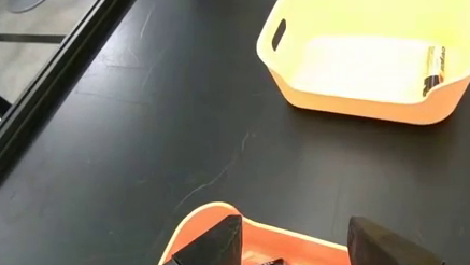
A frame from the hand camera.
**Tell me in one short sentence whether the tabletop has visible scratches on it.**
Yes, the tabletop has visible scratches.

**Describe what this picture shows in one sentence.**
A gripper's two dark fingers are over an orange bin at the bottom of a scuffed black table, with a yellow-orange bin holding a small cylindrical item at the upper right.

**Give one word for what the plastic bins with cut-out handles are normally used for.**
Storage

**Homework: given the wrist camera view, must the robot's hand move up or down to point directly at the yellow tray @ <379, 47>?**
up

